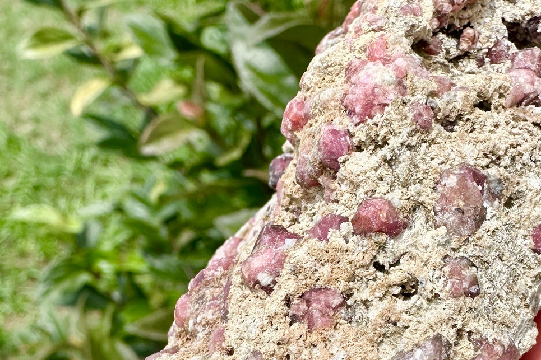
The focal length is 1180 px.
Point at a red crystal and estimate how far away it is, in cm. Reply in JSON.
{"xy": [461, 200], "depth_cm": 16.9}
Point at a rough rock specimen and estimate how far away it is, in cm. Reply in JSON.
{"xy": [404, 244], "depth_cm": 16.9}
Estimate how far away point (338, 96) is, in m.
0.17
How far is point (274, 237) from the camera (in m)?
0.17
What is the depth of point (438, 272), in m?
0.17
